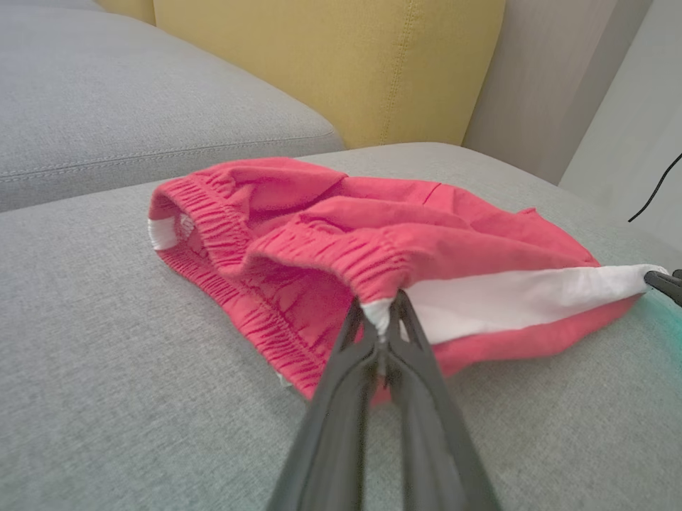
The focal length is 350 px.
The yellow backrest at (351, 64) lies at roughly 62.5 centimeters from the camera.
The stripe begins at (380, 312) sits 8.6 centimeters from the camera.
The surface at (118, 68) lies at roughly 56.8 centimeters from the camera.
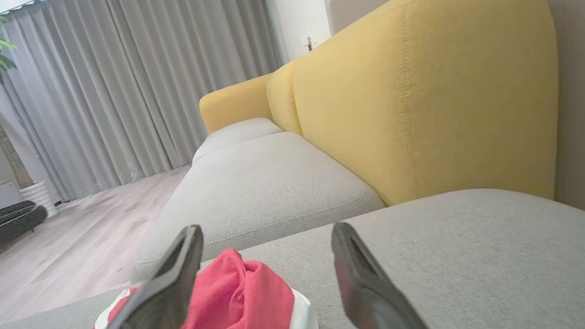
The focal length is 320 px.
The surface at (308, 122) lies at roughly 142.5 centimeters from the camera.
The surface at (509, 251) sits 31.6 centimeters from the camera.
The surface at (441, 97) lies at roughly 56.8 centimeters from the camera.
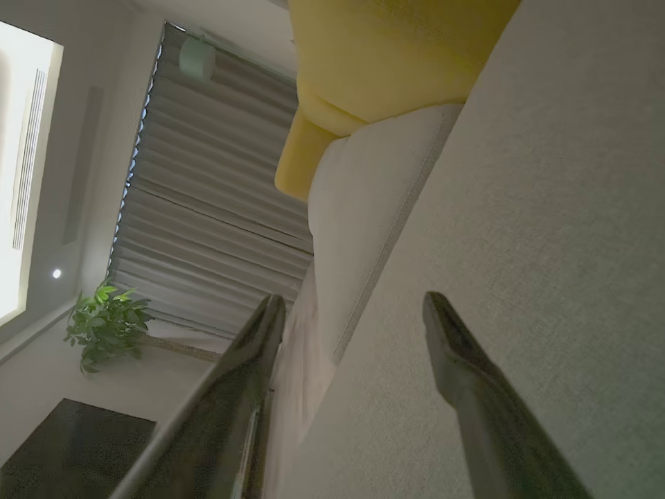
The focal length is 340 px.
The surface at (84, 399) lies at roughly 266.8 centimeters from the camera.
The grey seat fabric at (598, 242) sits 15.4 centimeters from the camera.
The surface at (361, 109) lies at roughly 127.5 centimeters from the camera.
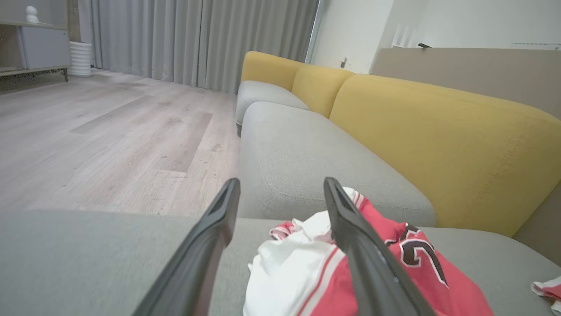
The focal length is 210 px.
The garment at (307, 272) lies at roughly 22.2 centimeters from the camera.
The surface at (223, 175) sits 114.1 centimeters from the camera.
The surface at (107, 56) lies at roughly 279.8 centimeters from the camera.
